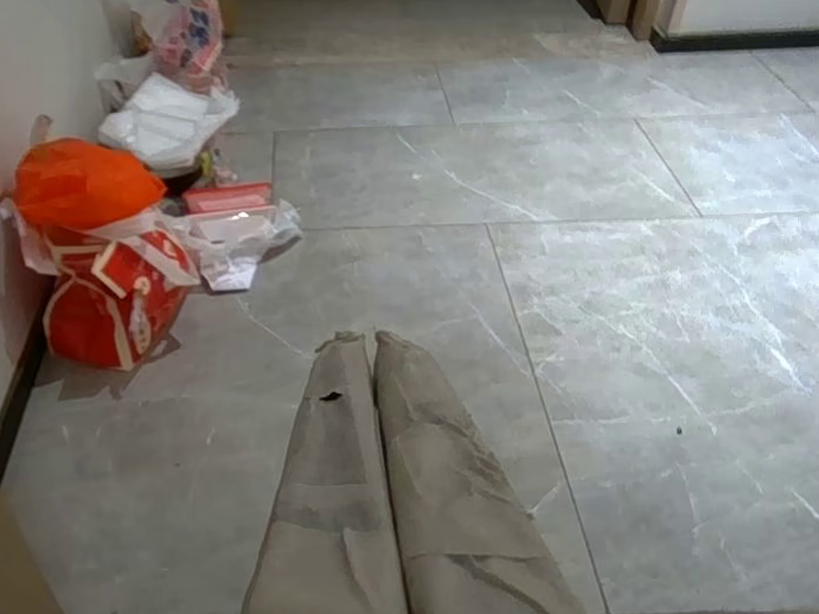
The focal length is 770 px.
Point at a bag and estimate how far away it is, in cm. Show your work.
Location: (88, 190)
Edge pixels: (75, 139), (137, 361)
Size in pixels = sqrt((137 - 75)**2 + (361 - 139)**2) = 230 px
Real size ~ 33.2 cm
Depth = focal length * real size / size in pixels = 770 * 33.2 / 230 = 111.1 cm
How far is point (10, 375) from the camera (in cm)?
112.6
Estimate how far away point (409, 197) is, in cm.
153.4
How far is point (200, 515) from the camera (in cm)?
100.1
